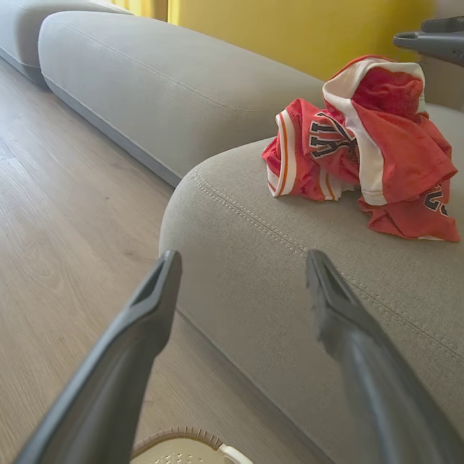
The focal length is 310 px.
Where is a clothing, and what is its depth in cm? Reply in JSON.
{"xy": [366, 144], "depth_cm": 32.8}
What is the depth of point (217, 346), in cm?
47.8
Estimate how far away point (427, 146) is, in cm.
31.9
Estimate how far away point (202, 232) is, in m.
0.42
